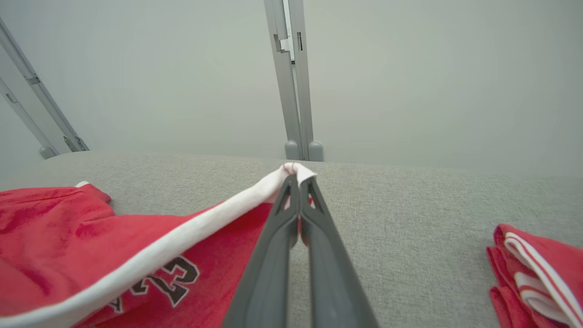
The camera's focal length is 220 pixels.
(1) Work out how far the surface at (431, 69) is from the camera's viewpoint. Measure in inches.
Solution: 17.3 in
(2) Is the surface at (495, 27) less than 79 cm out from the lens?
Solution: yes
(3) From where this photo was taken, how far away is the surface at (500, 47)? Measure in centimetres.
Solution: 38.6 cm
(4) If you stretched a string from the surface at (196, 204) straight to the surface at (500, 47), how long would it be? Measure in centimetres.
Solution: 56.3 cm
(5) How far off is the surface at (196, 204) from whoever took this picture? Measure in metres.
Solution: 0.257 m
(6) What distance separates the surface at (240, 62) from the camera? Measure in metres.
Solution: 0.549 m
